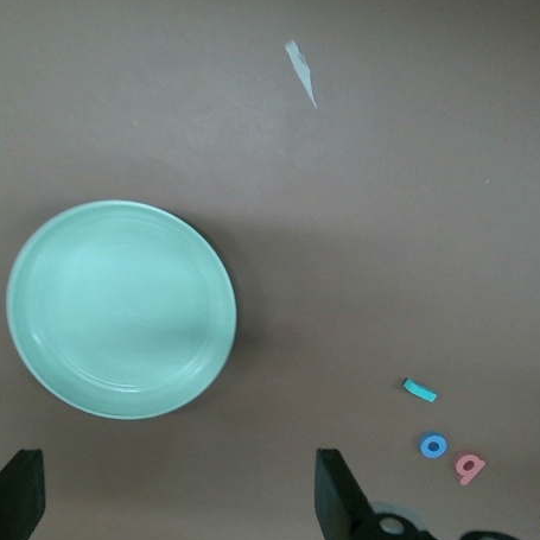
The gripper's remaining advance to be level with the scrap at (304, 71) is 22.9 centimetres.
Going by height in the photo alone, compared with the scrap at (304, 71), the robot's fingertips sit lower.
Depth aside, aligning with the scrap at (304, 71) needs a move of 8.7 centimetres right and 21.7 centimetres up.
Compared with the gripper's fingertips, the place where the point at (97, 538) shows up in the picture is lower.
